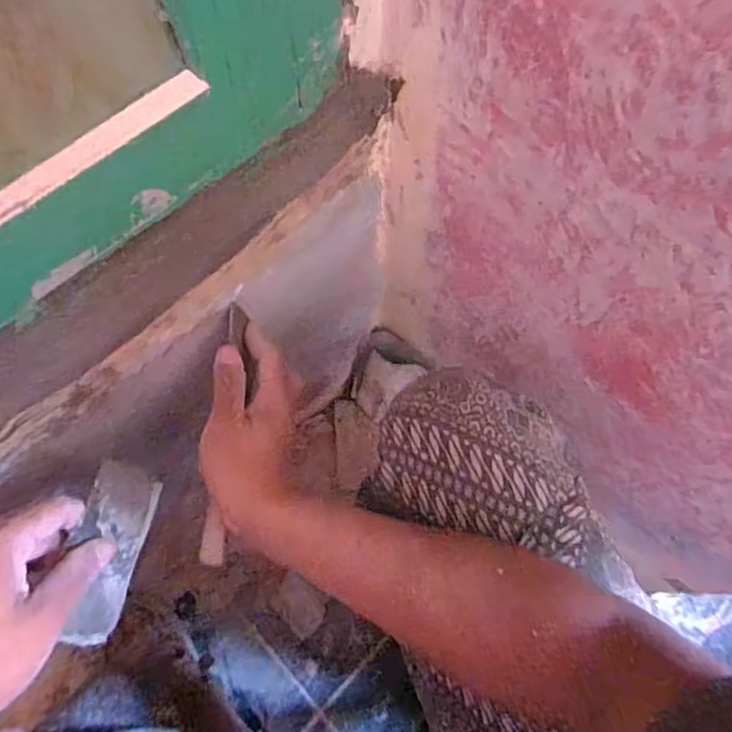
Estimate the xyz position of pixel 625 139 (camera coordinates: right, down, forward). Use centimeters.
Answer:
(13.9, -12.2, 29.8)

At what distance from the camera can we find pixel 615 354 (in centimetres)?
46.2

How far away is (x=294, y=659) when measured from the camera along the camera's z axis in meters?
0.816

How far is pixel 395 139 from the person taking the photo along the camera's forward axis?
444mm

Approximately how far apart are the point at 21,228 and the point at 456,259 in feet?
1.183

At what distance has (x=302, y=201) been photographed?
431 millimetres

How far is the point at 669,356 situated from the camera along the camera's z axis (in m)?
0.414

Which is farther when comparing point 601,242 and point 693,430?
point 693,430

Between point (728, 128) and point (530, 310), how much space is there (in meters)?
0.259

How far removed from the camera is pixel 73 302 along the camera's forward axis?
0.347 m

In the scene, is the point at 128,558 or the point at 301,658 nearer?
the point at 128,558

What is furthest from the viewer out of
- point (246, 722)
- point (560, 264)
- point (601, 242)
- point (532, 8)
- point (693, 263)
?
point (246, 722)

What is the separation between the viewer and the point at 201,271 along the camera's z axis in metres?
0.404

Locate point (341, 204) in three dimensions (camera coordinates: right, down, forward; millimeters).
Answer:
(-21, -140, 482)

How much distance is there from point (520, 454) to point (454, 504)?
0.197 ft

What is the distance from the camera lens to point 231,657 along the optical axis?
81.3 cm

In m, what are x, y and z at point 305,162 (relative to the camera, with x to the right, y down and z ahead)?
(-0.044, -0.150, 0.409)

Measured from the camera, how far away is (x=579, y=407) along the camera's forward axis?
1.939 feet

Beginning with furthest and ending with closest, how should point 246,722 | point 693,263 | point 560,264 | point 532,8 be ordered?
1. point 246,722
2. point 560,264
3. point 693,263
4. point 532,8

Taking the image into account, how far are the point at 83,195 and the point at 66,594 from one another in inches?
8.82

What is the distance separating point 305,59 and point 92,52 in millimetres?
131

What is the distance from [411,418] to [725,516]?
0.317 metres
